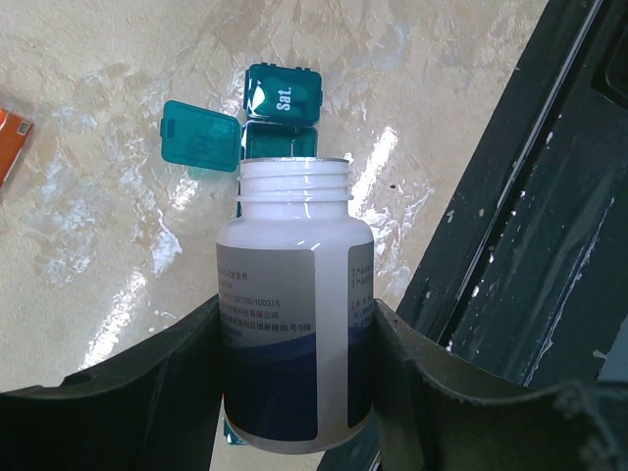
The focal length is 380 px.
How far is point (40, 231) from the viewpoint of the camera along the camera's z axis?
0.201 meters

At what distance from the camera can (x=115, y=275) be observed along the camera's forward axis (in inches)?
8.22

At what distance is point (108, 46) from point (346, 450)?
273 millimetres

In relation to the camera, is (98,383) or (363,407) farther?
(363,407)

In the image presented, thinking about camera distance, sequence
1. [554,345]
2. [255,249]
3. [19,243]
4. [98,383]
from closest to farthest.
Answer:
[98,383] → [255,249] → [19,243] → [554,345]

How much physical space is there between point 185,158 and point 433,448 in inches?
6.21

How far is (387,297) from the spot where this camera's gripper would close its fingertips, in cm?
10.5

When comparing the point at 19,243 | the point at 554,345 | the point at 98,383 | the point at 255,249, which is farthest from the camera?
the point at 554,345

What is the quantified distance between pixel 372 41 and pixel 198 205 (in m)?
0.142

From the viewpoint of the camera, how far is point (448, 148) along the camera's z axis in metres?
0.242

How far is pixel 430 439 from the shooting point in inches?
2.51

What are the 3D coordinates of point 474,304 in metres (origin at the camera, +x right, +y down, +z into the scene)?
(0.100, 0.043, 0.246)

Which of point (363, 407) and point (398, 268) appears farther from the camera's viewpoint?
point (398, 268)

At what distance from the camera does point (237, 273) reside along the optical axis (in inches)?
4.17

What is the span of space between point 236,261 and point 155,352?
3.1 centimetres

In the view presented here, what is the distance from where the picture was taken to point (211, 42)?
0.695 ft

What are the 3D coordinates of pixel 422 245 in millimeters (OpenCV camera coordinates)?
(64, 5, 242)

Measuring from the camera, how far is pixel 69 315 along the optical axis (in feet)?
0.673

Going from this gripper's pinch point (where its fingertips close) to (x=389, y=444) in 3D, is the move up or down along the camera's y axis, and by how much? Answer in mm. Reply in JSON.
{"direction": "down", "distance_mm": 29}

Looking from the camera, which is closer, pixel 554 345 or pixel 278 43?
pixel 278 43

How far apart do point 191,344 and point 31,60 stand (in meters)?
0.194

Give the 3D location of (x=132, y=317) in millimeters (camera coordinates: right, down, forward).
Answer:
(-104, 44, 211)

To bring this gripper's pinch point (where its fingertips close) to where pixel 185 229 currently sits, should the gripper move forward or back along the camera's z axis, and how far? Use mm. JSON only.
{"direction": "forward", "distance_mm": 66}

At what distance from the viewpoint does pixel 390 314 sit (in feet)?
0.385

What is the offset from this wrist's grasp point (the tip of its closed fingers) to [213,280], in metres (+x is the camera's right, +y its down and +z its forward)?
(-0.053, -0.001, 0.071)

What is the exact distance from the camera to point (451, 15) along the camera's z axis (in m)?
0.238

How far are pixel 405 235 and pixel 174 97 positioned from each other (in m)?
0.157
